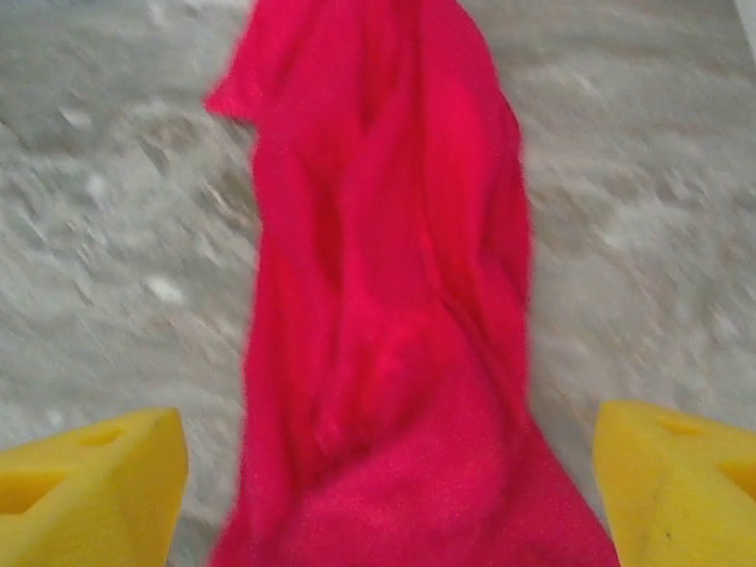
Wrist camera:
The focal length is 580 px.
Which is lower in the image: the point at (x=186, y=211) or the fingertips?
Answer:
the fingertips
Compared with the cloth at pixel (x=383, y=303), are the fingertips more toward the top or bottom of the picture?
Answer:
bottom
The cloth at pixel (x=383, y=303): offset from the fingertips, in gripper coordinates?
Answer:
left 0.001 metres; down 0.104 metres; forward 0.192 metres
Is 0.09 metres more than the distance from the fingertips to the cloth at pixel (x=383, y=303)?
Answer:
no
